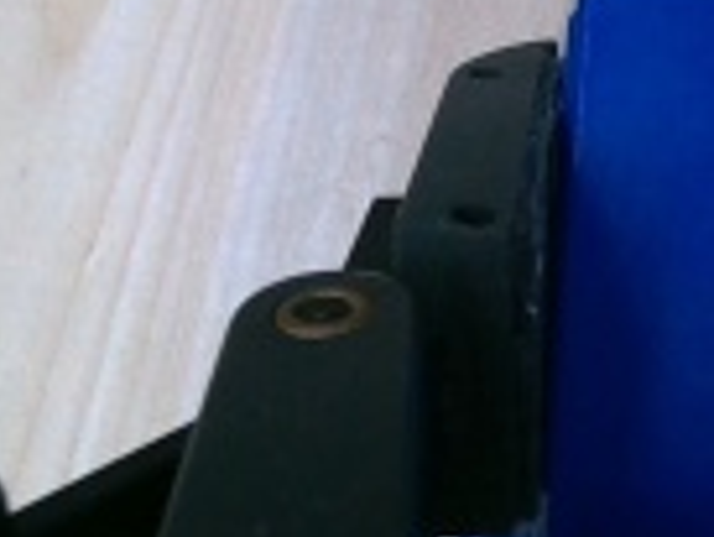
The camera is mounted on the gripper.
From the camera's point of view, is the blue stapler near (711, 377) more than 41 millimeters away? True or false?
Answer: True.
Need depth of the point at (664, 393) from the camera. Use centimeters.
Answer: About 7.2 centimeters.
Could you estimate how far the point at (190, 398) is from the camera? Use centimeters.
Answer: About 15.4 centimeters.
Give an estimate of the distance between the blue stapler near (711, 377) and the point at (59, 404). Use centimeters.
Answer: About 10.7 centimeters.
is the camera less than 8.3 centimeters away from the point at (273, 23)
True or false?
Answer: False.
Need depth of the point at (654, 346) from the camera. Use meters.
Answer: About 0.073 meters.
